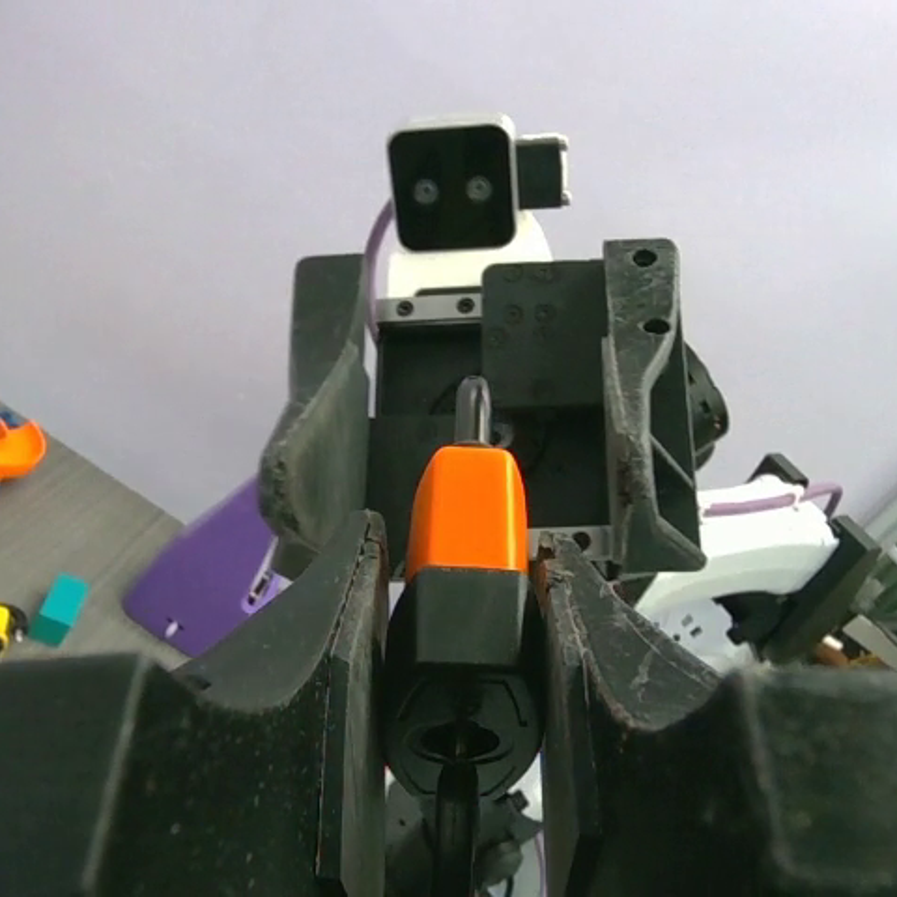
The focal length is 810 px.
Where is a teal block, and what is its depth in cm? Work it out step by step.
Pixel: (66, 597)
Endpoints: (44, 642), (76, 577)
Apparent span = sqrt((76 - 44)^2 + (642 - 577)^2) = 72 px
Physical span ≈ 5.3 cm
Distance from the camera = focal length * physical span / apparent span = 810 * 5.3 / 72 = 59.6 cm
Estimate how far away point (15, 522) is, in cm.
68.0
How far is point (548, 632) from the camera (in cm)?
10.1
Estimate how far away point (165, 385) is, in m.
0.821
